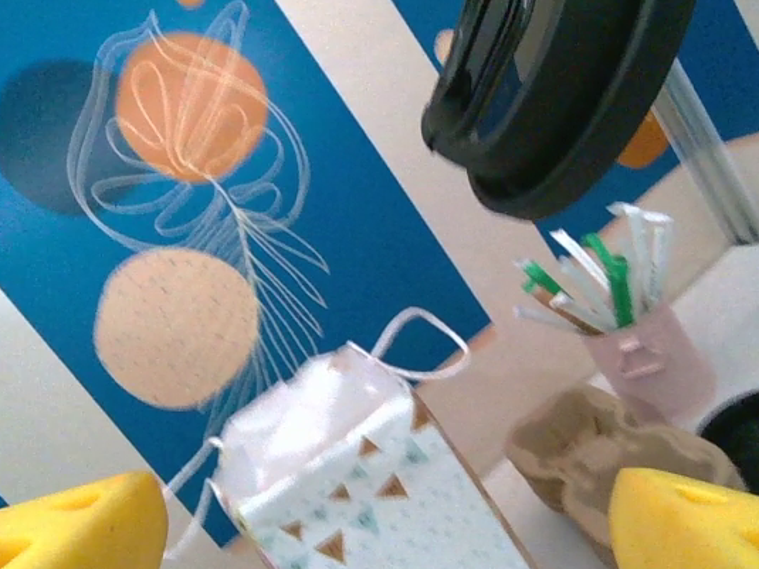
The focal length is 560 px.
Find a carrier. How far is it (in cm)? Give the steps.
Position in the image: (603, 449)
Edges: (569, 518), (662, 425)
Span in pixels = sqrt((662 - 569)^2 + (518 - 425)^2) = 132 px
Physical span: about 10.4 cm
Depth = focal length * physical span / span in pixels = 560 * 10.4 / 132 = 44.1 cm
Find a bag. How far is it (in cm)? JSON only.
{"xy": [363, 491], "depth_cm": 29.2}
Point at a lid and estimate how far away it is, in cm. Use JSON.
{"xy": [568, 71], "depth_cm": 10.9}
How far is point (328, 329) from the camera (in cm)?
65.1
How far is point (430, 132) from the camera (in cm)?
16.0
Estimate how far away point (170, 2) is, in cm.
60.1
